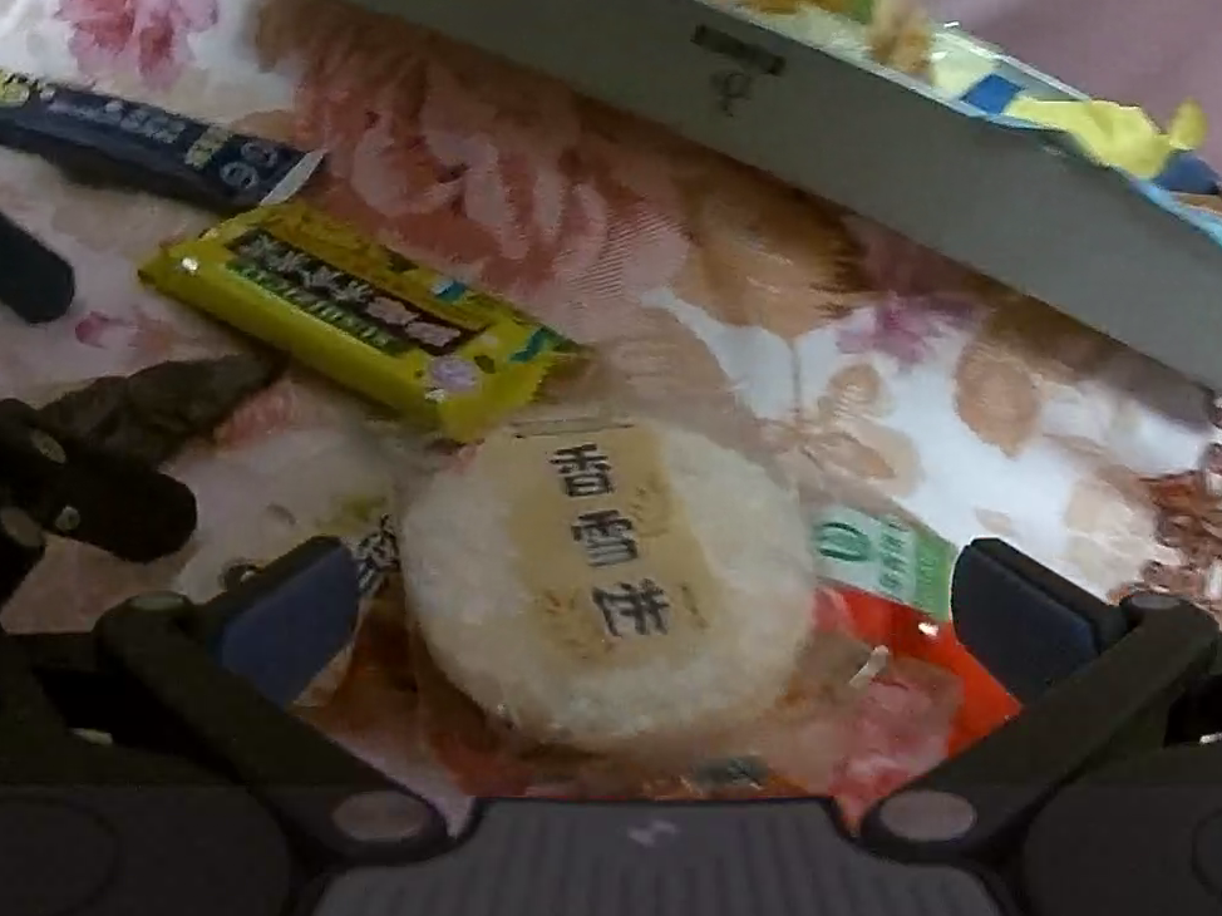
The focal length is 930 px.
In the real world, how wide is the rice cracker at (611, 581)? Roughly 0.069 m.
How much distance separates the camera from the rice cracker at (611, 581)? About 0.147 m from the camera.
